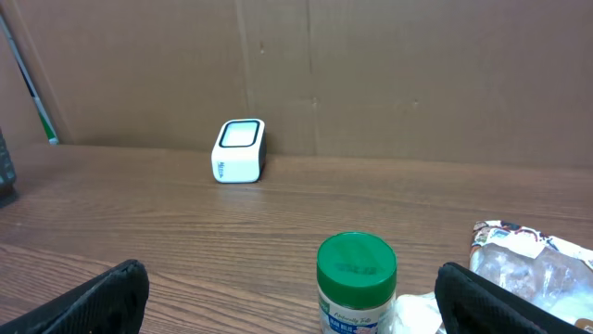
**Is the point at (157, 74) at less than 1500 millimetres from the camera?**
Yes.

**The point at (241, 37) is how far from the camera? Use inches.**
Roughly 23.6 inches.

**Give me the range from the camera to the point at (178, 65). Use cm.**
Roughly 67.4 centimetres.

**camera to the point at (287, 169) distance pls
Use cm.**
Roughly 60.2 centimetres.

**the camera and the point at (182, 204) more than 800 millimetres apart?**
No.

